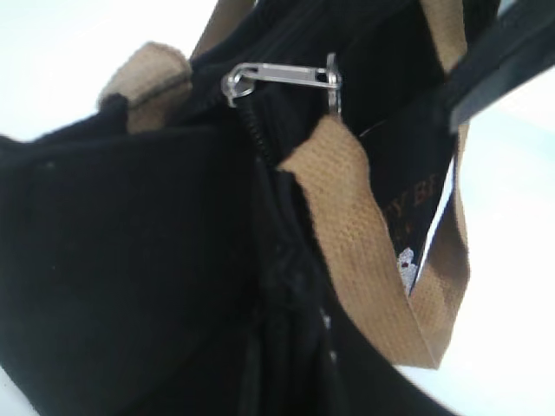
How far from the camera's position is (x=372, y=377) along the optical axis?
0.238 feet

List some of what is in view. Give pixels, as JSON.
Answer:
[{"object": "zipper", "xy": [257, 130]}]

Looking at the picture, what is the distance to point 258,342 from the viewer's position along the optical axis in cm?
8.3

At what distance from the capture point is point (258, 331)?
0.285 ft

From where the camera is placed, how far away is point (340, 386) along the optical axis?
69mm

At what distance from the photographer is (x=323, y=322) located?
0.090 meters

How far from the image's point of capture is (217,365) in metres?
0.075
